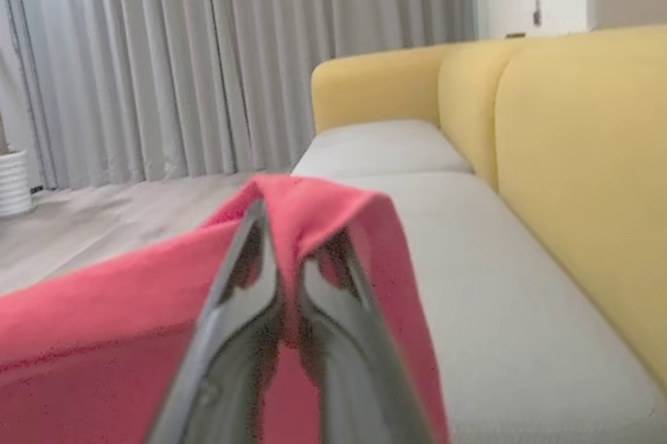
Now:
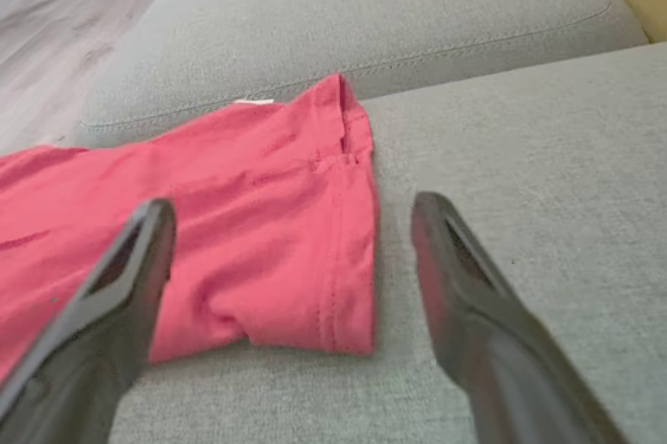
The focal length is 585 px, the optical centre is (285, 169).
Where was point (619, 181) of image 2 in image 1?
out of view
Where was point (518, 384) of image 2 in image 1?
on the gripper
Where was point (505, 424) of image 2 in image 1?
on the gripper
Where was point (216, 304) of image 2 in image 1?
out of view
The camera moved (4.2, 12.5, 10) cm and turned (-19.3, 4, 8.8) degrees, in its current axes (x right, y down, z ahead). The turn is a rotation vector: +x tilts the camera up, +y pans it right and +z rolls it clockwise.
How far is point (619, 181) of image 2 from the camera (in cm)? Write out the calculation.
Same point in image 1: out of view, so can't triangulate
Depth: about 22.7 cm
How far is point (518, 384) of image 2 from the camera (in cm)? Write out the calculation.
Same point in image 1: it moves with the camera, so can't triangulate
Depth: about 6.9 cm
